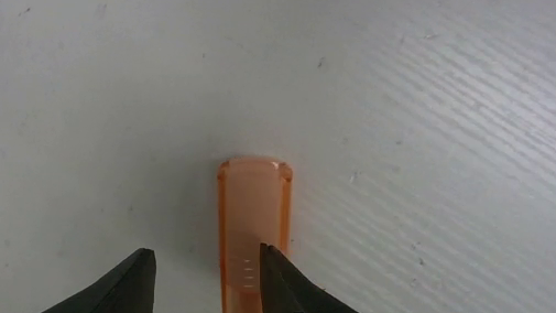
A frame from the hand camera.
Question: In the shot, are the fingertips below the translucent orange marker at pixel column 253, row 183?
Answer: Yes.

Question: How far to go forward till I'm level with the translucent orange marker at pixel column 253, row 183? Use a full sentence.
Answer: Moving straight along its axis, the tool tip reaches the level of the translucent orange marker at pixel column 253, row 183 after 0.9 in.

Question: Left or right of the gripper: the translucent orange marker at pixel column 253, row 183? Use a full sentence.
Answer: The lateral correction needed for the translucent orange marker at pixel column 253, row 183 is to the right.

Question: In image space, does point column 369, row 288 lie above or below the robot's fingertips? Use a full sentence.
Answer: Point column 369, row 288 appears below the robot's fingertips in the camera image.

